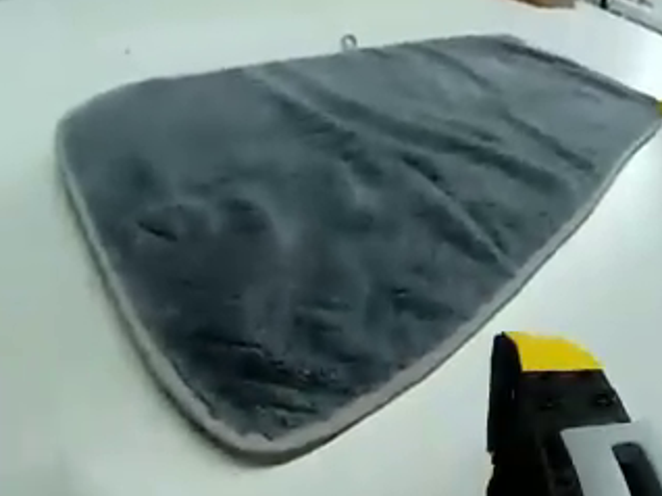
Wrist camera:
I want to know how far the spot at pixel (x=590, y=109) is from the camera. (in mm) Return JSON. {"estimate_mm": 457}
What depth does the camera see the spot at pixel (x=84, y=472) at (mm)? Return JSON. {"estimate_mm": 132}
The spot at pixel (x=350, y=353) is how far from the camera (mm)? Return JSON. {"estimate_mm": 193}
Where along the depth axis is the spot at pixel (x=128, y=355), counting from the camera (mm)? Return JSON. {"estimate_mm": 175}
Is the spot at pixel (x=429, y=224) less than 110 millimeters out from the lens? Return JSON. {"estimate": false}
